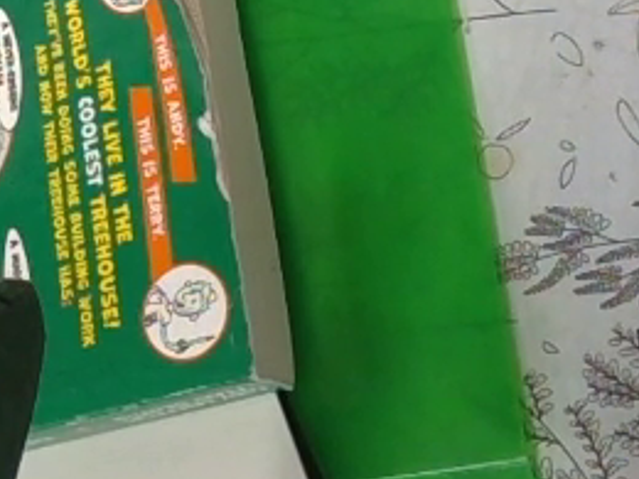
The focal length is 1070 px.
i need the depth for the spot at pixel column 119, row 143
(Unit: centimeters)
That's 27.1 cm.
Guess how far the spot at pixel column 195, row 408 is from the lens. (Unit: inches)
Its depth is about 10.5 in.
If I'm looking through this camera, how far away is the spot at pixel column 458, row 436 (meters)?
Its depth is about 0.266 m.
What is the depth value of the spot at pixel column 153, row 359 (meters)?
Around 0.256 m.
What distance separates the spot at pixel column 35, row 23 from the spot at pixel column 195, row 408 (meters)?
They're about 0.113 m apart.
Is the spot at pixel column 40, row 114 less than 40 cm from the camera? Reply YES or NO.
YES
